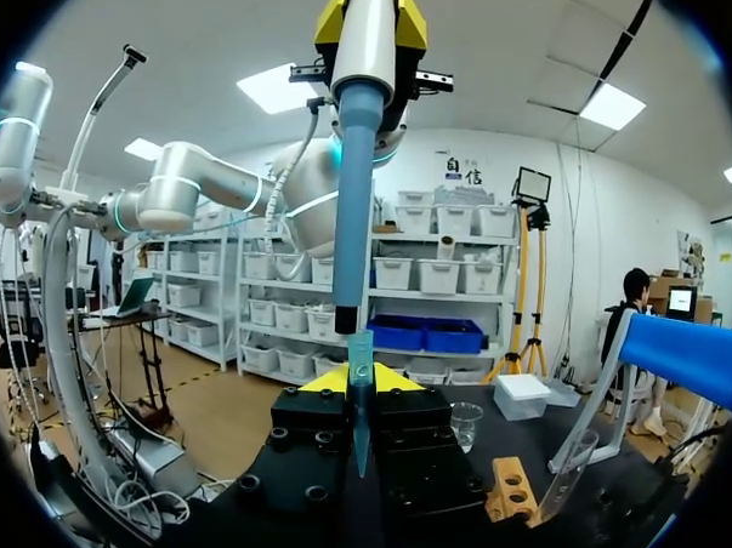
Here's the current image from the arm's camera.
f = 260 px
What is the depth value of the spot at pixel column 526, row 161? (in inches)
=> 81.9 in
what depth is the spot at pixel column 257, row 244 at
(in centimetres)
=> 259.2 cm
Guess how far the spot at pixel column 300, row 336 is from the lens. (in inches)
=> 76.9 in
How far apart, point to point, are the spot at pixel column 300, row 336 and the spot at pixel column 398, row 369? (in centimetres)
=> 82.1 cm
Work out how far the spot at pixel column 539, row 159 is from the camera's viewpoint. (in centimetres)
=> 204.0 cm
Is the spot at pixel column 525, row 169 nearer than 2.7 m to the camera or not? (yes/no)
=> Yes
